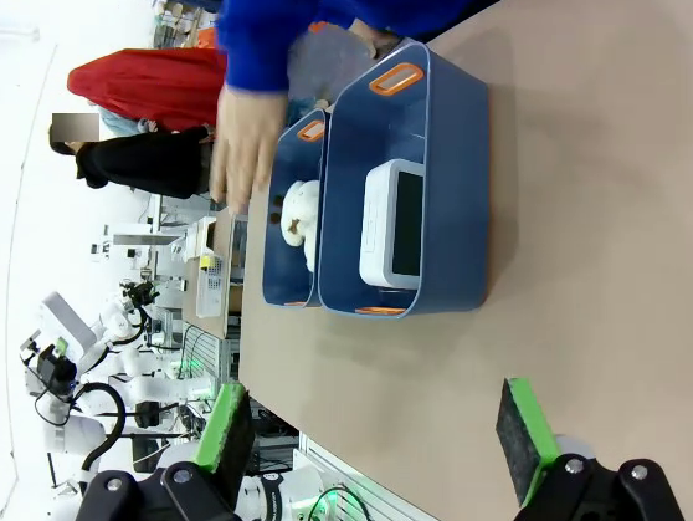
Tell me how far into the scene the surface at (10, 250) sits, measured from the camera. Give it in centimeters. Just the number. 326.5
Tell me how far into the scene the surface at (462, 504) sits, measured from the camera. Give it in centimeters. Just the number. 41.9
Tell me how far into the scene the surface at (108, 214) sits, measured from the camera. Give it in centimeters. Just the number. 371.8
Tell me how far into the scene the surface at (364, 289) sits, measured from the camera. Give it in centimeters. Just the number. 57.4
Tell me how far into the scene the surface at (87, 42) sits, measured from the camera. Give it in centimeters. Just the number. 357.7
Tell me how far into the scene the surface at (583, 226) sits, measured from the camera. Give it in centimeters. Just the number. 34.4
